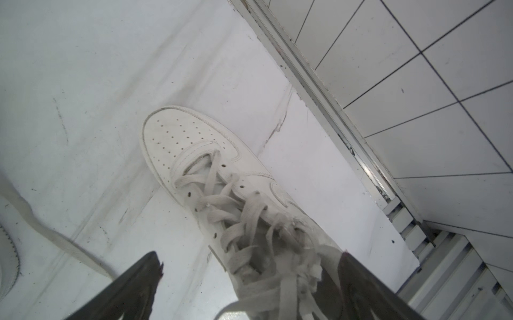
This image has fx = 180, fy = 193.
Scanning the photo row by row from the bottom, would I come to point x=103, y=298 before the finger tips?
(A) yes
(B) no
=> (A) yes
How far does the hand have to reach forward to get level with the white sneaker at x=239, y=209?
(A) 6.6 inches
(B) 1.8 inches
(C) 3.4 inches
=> (B) 1.8 inches
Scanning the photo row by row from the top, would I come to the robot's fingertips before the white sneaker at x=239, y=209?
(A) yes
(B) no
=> (B) no
